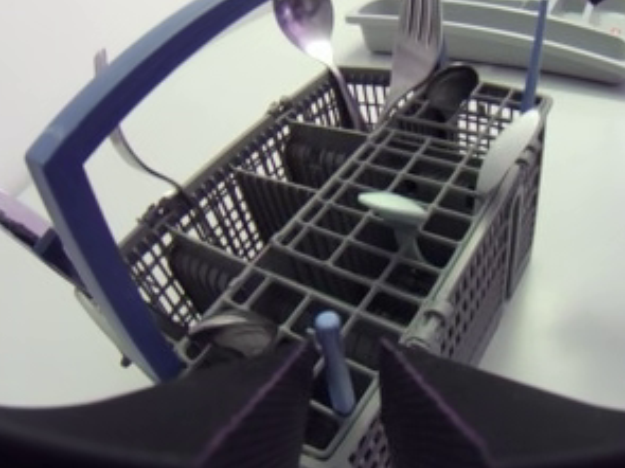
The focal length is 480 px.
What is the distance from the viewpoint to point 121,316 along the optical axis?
13.5 cm

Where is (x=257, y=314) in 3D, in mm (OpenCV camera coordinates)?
(-19, 28, 165)

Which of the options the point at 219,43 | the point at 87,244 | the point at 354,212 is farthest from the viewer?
the point at 219,43

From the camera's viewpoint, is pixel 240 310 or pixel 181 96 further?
pixel 181 96

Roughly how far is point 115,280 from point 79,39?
0.619m

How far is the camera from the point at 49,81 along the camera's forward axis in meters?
0.578

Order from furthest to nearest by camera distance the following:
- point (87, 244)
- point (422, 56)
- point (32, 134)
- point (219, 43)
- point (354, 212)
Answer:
point (219, 43)
point (32, 134)
point (422, 56)
point (354, 212)
point (87, 244)

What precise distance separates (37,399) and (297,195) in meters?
0.262

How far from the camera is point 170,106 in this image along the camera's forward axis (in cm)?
61.9

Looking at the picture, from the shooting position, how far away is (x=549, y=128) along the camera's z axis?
1.320ft

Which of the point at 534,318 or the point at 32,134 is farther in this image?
the point at 32,134

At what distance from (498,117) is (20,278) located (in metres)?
0.455

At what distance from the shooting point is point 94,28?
61.1 centimetres

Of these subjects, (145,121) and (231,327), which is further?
(145,121)

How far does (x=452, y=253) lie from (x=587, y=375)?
0.141 metres

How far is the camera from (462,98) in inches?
8.86

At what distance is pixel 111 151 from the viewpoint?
57.0cm

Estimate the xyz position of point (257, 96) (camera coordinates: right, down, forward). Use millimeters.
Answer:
(-70, -170, 577)

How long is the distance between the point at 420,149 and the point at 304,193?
6.1 cm

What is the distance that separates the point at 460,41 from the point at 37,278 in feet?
1.715

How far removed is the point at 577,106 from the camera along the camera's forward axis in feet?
1.368

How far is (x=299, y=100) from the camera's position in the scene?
287 mm

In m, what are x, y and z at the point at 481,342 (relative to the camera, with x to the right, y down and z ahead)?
(0.091, 0.059, 0.243)
